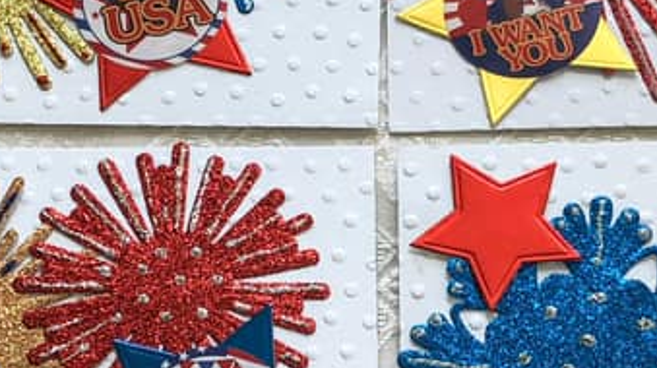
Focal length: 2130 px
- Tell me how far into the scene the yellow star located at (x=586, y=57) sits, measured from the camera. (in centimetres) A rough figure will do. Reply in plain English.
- The camera's distance to the yellow star located at (x=586, y=57) comes out to 47 centimeters.
